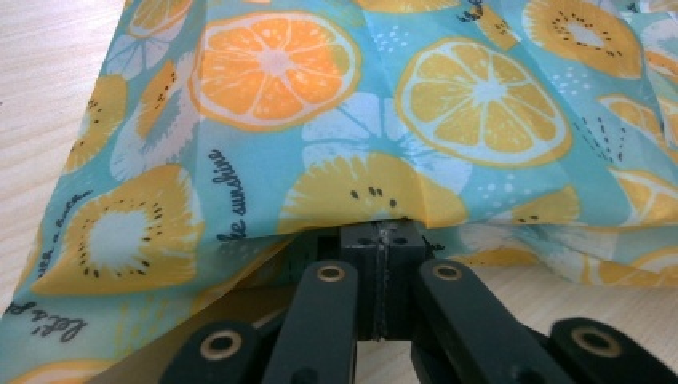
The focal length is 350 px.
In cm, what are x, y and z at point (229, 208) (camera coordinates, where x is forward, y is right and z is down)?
(8.2, -2.6, 0.4)

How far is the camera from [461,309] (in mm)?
63

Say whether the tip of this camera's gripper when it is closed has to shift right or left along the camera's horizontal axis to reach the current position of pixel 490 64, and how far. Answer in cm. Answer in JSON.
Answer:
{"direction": "right", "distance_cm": 4.4}

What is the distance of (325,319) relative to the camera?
6.0 centimetres

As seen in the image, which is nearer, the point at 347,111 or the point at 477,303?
the point at 477,303

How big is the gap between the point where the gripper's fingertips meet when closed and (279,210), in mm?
39

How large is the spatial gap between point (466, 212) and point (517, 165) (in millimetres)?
23

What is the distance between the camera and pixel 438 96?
0.110 meters

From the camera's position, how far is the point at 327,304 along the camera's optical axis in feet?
0.207

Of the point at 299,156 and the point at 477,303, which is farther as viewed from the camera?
the point at 299,156

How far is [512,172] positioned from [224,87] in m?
0.083

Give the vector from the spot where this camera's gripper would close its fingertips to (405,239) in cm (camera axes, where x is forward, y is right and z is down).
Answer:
(-3.1, 0.6, 0.4)

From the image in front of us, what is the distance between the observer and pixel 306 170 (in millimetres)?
88

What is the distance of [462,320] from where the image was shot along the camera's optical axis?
0.060 metres

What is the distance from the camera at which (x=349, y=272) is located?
72 millimetres

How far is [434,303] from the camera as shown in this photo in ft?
0.216

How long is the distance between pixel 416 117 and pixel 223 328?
78 mm

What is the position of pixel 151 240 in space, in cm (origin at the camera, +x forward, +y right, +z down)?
(9.1, -4.9, 1.3)

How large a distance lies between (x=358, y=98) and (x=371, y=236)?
0.041 m

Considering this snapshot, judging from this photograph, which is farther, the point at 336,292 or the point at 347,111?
the point at 347,111

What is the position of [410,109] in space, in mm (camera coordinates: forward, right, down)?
(107, 22, -25)

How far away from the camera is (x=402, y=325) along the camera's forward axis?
83 mm
